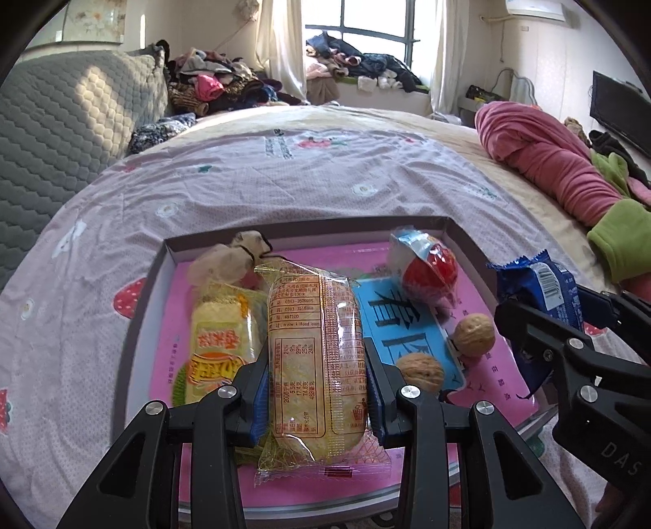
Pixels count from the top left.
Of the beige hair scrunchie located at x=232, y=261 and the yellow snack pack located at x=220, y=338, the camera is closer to the yellow snack pack.
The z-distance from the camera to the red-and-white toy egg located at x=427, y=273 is 6.6in.
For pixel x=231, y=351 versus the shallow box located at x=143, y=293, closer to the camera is pixel x=231, y=351.
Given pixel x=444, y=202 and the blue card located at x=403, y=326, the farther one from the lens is pixel x=444, y=202.
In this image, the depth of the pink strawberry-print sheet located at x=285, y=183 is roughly 13.1in.
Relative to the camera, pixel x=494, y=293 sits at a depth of 7.6in.
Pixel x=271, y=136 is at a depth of 21.5in.
